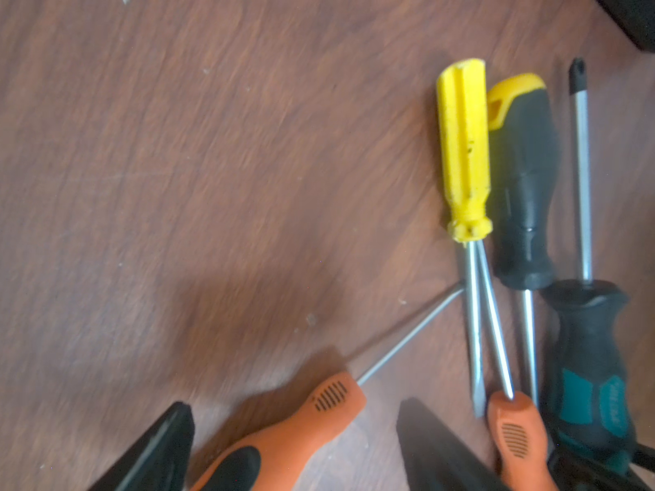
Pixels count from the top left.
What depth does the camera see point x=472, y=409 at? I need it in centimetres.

15.9 centimetres

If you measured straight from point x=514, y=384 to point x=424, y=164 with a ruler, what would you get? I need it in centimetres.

13.0 centimetres

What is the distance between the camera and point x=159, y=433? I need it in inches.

2.7 inches

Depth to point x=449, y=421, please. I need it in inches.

6.0 inches

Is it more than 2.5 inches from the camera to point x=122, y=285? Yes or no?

Yes

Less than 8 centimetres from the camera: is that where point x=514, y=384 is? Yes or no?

No

